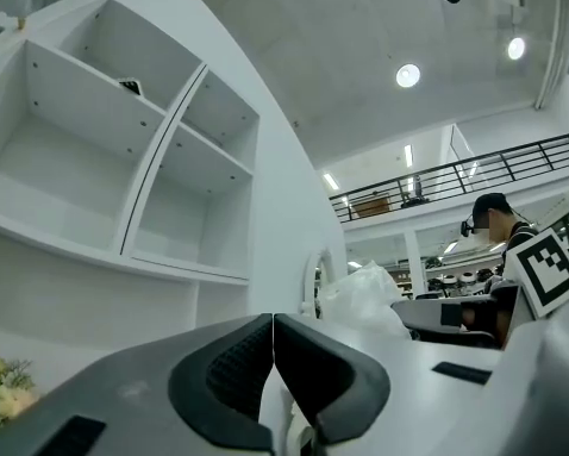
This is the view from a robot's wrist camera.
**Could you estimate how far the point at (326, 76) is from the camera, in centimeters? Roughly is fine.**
307

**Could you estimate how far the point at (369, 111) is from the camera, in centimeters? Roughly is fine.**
361

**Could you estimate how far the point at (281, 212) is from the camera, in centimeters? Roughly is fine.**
112

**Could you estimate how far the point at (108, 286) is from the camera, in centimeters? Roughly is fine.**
32

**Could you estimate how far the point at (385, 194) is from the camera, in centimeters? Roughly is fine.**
397

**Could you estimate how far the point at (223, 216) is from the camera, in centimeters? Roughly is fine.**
55

